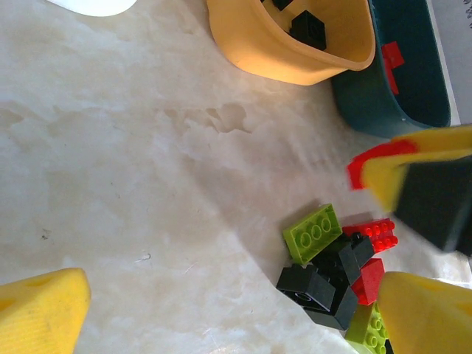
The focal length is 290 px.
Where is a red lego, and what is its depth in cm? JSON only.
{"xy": [366, 287], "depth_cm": 25.3}
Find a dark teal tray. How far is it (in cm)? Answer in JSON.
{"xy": [367, 105], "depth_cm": 30.0}
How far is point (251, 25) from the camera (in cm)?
20.4
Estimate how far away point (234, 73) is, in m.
0.256
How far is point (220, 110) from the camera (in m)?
0.239
